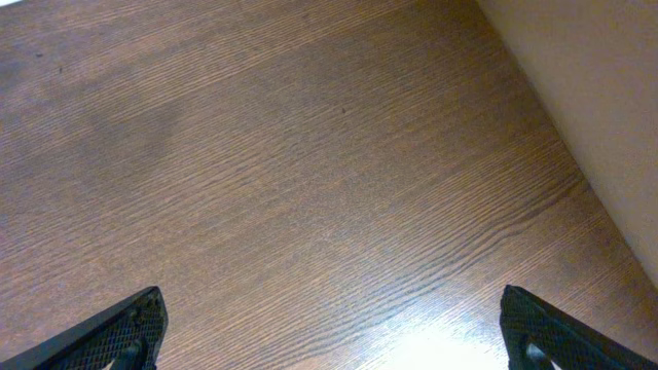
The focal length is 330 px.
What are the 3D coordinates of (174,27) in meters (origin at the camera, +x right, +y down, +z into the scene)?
(-0.152, -0.157, 0.331)

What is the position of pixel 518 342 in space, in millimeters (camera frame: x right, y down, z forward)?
(47, 39, 81)

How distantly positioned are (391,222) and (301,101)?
14.8 cm

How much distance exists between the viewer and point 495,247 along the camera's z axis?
32.9 cm

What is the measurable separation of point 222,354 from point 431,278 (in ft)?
0.648

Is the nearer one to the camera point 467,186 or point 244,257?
point 244,257

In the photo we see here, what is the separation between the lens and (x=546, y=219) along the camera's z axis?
34.3 centimetres

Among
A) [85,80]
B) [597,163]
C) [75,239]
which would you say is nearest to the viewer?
[75,239]

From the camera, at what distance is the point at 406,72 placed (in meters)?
0.356

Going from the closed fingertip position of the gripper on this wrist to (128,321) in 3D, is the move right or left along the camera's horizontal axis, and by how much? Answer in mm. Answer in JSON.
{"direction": "left", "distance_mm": 48}

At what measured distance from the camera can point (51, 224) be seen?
28.1 centimetres

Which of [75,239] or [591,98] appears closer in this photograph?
[75,239]

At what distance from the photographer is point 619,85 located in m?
0.294

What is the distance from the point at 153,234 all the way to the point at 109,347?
239 millimetres

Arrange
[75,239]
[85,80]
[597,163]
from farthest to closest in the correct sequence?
1. [597,163]
2. [85,80]
3. [75,239]

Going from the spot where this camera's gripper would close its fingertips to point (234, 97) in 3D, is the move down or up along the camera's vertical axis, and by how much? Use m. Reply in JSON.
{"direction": "up", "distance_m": 0.119}

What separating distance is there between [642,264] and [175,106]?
0.502 metres

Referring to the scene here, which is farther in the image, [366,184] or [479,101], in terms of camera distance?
[479,101]

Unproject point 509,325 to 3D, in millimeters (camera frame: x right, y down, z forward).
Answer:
(48, 37, 86)

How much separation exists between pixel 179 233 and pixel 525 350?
0.278 metres

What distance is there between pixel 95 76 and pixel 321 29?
22.5cm

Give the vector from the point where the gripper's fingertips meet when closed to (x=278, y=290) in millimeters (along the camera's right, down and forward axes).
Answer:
(-42, 59, 200)

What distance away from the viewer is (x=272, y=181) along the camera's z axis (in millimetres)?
313

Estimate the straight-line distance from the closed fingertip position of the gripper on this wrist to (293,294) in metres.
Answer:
0.212

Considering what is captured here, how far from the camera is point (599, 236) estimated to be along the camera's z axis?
34.8 centimetres

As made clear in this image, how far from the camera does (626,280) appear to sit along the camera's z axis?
342 millimetres

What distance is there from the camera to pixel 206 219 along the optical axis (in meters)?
0.299
